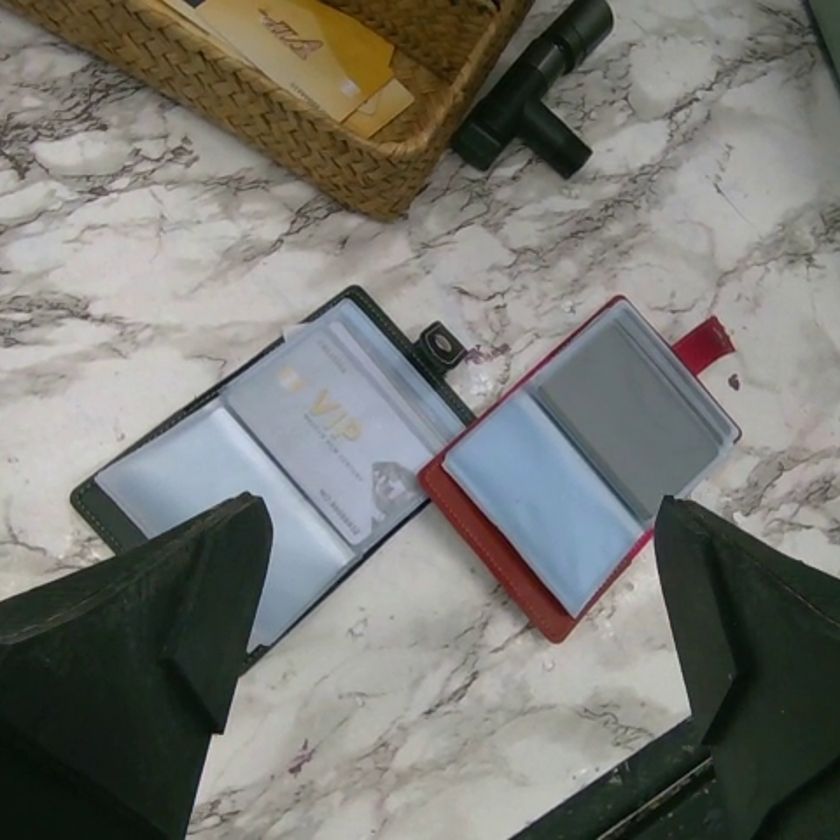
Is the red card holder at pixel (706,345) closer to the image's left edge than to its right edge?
No.

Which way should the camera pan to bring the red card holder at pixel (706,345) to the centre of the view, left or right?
Right.

